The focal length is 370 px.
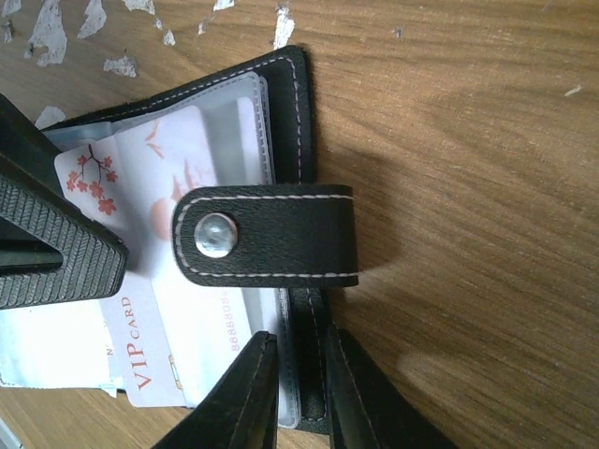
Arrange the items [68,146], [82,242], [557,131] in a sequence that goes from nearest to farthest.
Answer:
1. [557,131]
2. [82,242]
3. [68,146]

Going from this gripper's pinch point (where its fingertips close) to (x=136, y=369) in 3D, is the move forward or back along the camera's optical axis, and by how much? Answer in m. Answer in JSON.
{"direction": "forward", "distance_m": 0.021}

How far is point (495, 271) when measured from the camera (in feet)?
0.259

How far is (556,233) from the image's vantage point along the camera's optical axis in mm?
74

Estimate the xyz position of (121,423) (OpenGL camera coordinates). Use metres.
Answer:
(-0.071, -0.078, -0.143)

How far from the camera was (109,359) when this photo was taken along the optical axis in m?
0.125

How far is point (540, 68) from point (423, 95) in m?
0.023

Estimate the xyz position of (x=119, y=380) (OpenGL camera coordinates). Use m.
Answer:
(-0.064, -0.055, -0.128)

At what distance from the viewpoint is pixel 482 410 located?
3.20 inches

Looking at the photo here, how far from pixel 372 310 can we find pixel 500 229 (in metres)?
0.035

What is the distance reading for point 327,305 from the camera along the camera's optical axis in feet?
0.311

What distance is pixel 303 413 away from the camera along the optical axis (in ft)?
0.319

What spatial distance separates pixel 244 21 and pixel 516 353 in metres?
0.111

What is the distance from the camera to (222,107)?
0.331 feet

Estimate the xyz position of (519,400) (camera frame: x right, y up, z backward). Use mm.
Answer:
(47, -38, -78)

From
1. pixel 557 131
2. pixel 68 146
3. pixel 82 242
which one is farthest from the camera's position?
pixel 68 146

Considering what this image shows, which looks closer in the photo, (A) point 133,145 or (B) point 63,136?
(A) point 133,145

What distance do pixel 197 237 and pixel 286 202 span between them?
21 mm

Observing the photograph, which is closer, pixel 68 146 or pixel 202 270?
pixel 202 270

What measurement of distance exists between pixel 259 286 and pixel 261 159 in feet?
0.116

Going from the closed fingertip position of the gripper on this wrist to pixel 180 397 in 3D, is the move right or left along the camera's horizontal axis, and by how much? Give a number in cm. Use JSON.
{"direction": "left", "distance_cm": 3.8}

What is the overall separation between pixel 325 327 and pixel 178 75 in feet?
0.304

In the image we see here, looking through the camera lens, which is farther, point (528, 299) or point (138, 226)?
point (138, 226)

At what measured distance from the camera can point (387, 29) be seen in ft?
0.287

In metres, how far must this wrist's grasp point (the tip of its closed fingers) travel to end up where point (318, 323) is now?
0.009

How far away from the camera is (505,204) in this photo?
77mm

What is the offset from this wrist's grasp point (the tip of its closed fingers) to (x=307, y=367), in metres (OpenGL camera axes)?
(0.001, -0.004, 0.000)
